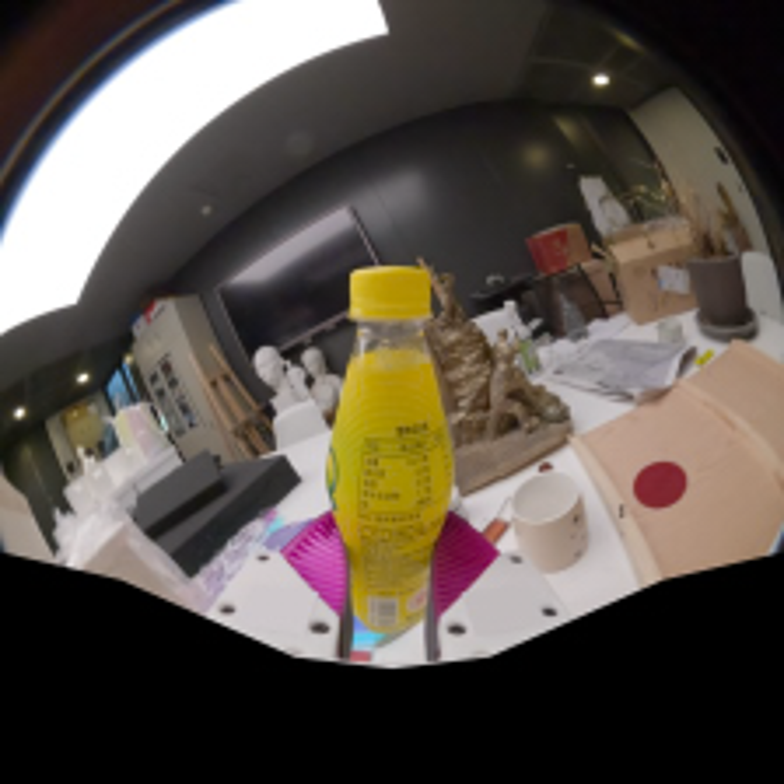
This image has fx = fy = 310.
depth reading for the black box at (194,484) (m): 0.751
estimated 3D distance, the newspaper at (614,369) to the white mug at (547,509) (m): 0.466
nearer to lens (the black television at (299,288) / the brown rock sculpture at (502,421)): brown rock sculpture
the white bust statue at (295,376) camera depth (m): 2.551
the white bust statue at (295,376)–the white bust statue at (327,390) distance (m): 0.330
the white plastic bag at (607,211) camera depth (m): 1.587
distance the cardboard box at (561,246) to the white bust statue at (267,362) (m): 2.508
